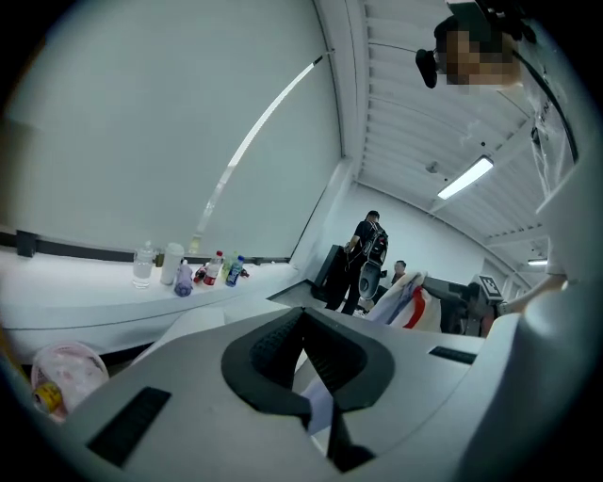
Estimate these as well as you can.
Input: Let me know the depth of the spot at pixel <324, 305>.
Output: About 2.53m.
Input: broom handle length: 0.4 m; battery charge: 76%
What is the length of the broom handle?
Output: The broom handle is 0.4 m long.
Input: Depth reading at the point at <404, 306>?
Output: About 0.22m.
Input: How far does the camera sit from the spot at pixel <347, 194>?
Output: About 3.51m.
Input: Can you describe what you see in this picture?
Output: My gripper's dark jaws are in front of me in a white-walled room, with bottles lined up on a ledge to the left, a lined bin below them, and people in the background near some white, red and blue material.
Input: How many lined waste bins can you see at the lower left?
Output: There is one lined bin at the lower left.
